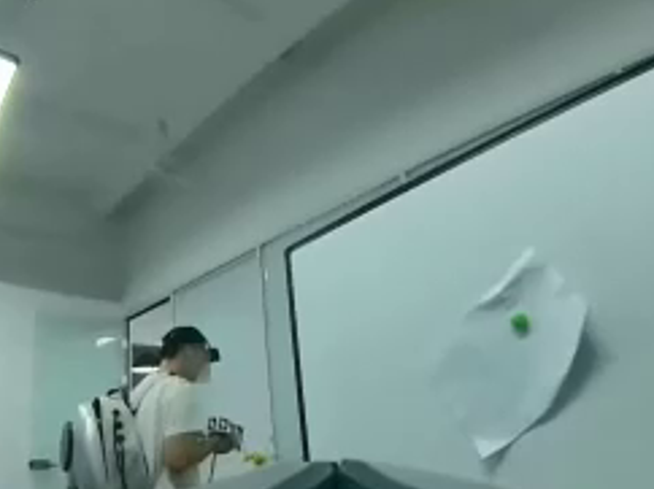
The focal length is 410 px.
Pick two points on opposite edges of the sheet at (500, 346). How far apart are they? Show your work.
Actual size ≈ 21.8 cm
Opposite edges: (464, 310), (556, 402)
Size in pixels = √((556 - 464)² + (402 - 310)²) = 130 px
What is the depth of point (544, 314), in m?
0.618
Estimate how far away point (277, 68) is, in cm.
267.6
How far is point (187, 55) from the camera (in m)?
2.264
